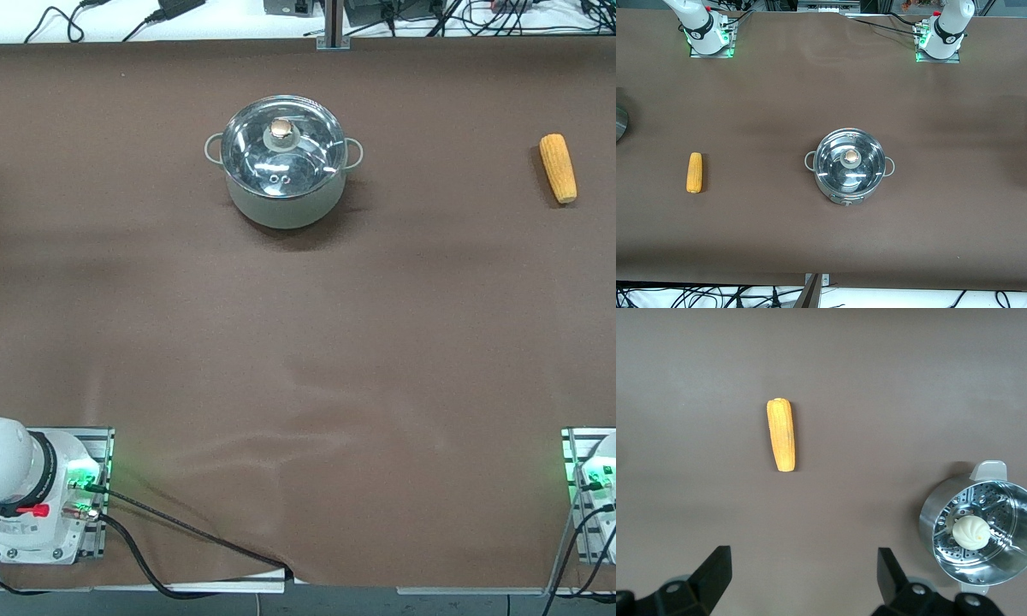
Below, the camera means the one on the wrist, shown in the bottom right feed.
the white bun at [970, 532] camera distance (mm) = 548
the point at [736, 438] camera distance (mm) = 556
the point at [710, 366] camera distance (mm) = 528
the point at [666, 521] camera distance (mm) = 590
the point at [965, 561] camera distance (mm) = 607
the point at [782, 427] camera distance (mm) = 508
